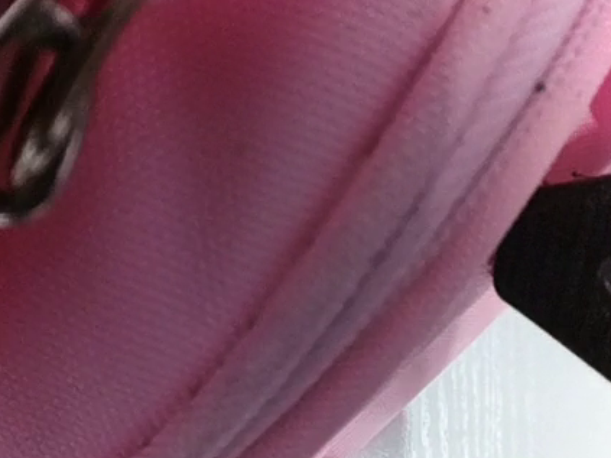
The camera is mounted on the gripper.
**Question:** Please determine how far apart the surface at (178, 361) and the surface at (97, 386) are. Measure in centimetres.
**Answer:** It's about 1.0 cm.

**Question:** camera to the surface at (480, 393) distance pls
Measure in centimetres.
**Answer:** Looks like 12.4 cm.

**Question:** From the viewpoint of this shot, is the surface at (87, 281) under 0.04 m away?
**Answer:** no

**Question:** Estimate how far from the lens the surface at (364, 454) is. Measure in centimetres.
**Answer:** 12.0 cm.

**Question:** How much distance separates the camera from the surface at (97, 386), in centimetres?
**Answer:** Close to 5.0 cm.

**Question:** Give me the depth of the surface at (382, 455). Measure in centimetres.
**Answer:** 12.1 cm.

